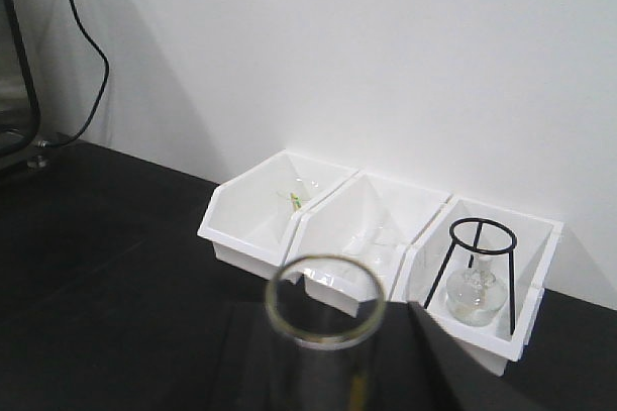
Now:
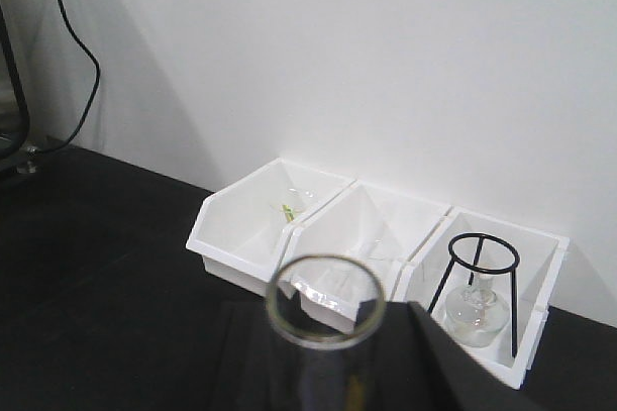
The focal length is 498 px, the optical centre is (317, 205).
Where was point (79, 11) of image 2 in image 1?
[88, 9]
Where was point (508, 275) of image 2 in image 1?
[506, 256]
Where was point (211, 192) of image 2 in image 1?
[218, 184]
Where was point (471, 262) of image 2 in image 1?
[471, 243]
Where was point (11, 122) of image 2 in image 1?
[21, 118]
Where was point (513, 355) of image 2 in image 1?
[511, 333]
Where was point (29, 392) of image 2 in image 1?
[54, 369]
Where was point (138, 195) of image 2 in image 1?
[148, 187]
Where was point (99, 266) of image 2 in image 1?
[113, 253]
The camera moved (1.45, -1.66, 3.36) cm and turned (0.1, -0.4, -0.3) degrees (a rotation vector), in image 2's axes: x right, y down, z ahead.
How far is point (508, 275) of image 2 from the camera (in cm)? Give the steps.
Same point in image 1: (506, 256)
Lens distortion: small
Corrected for the turn = (506, 256) rotated by (-0.1, 0.4, 0.3) degrees = (510, 258)
Shift in y = 258 − 275 = -17 px
Pixels from centre = 258 − 205 = 53 px
Depth = (focal length × move down − pixels from centre × move ahead) ÷ shift = (498 × (-1.66) − 53 × 3.36) ÷ (-17) = (-826.68 − 178.08) ÷ (-17) = -1004.76 ÷ (-17) = 59.1 cm
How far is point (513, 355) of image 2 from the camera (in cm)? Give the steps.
Same point in image 1: (511, 333)
Lens distortion: small
Corrected for the turn = (511, 333) rotated by (-0.1, 0.4, 0.3) degrees = (514, 335)
Shift in y = 335 − 355 = -20 px
Pixels from centre = 335 − 205 = 130 px
Depth = (focal length × move down − pixels from centre × move ahead) ÷ shift = (498 × (-1.66) − 130 × 3.36) ÷ (-20) = (-826.68 − 436.8) ÷ (-20) = -1263.48 ÷ (-20) = 63.2 cm
